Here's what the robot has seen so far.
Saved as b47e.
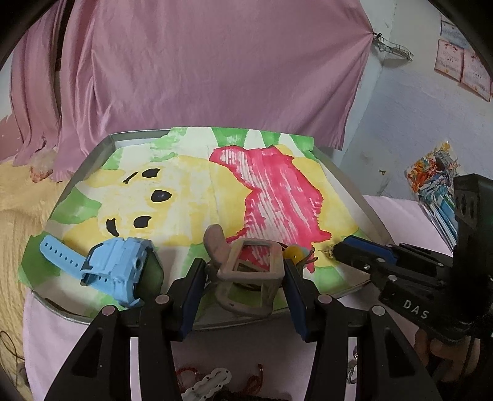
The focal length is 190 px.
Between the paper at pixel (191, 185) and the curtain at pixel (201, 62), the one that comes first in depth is the paper.
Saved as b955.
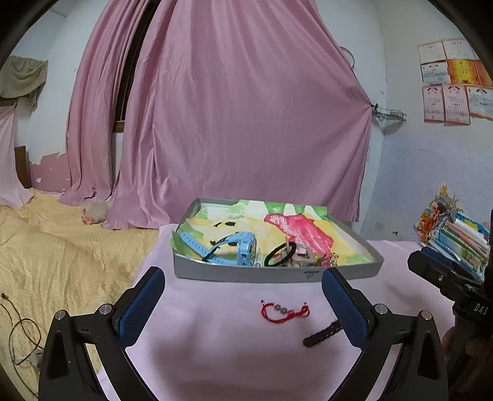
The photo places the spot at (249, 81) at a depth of 35.0 in.
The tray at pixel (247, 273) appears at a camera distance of 9.0 in.
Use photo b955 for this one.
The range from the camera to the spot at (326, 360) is 5.2 in.
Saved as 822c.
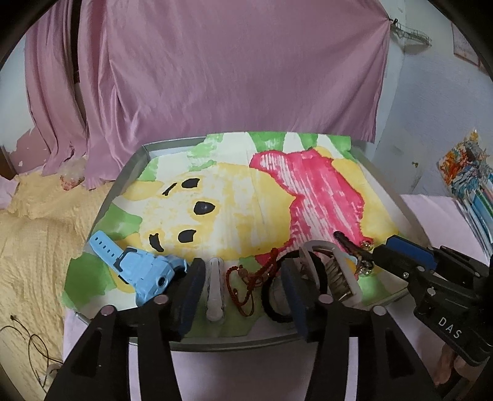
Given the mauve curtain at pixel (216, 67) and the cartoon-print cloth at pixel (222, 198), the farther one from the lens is the mauve curtain.
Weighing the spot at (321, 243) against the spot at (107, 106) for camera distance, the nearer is the spot at (321, 243).
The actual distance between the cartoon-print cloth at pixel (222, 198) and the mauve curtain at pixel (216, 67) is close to 28.2 in.
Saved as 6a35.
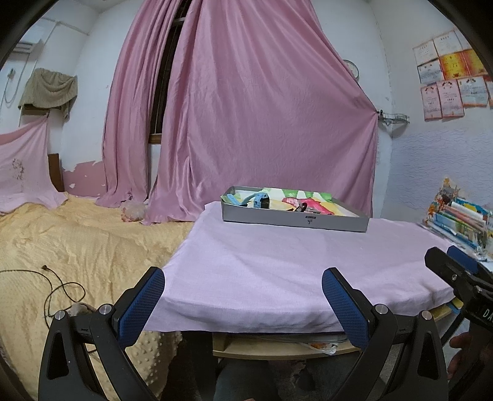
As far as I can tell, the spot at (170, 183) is 44.6 in from the camera.
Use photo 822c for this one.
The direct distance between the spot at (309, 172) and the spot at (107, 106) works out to 32.1 in.
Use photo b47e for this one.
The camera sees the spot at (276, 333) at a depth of 4.8 in.
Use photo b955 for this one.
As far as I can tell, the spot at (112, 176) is 43.9 in from the camera.
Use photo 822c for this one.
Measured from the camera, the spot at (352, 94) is 28.0 in away.
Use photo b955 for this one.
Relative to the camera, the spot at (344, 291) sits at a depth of 3.1 in.
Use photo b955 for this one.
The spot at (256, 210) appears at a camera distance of 17.7 in.
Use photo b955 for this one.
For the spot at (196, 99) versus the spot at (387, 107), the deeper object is the spot at (387, 107).
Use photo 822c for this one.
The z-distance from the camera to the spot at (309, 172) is 9.9 in.
